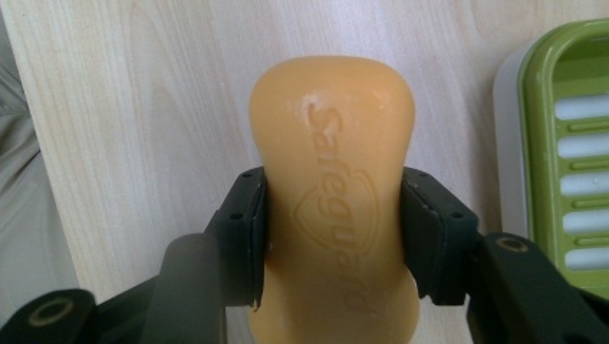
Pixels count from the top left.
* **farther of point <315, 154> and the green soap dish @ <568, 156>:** the green soap dish @ <568, 156>
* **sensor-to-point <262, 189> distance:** 8.6 cm
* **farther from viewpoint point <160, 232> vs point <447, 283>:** point <160, 232>
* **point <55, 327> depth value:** 4.9 cm
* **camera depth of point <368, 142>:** 7.7 cm
